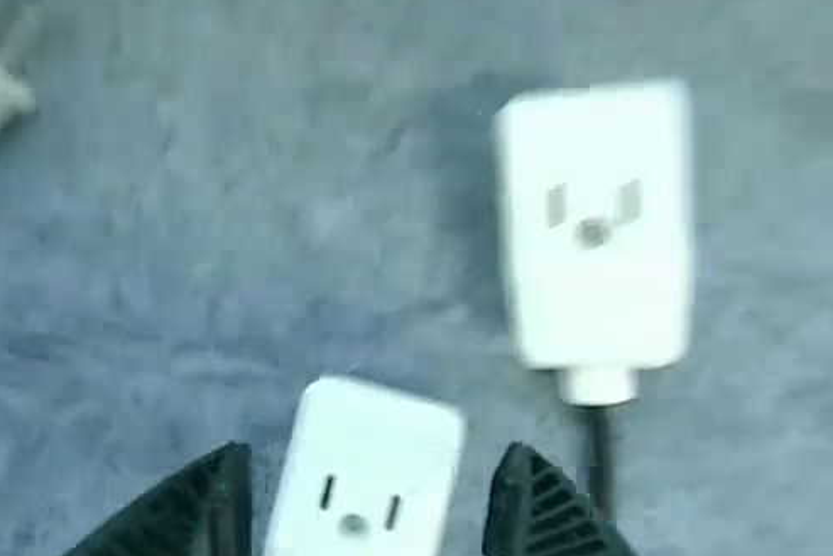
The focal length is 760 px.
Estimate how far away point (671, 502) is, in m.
0.159
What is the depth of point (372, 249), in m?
0.175
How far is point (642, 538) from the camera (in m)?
0.159
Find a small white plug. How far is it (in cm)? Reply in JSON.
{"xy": [372, 458], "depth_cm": 15.1}
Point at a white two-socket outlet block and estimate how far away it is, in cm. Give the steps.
Location: (593, 161)
Edge pixels: (591, 88), (606, 402)
Span in pixels = √((606 - 591)² + (402 - 88)²) = 314 px
Real span ≈ 6.5 cm
Distance = focal length × real span / span in pixels = 760 × 6.5 / 314 = 15.7 cm
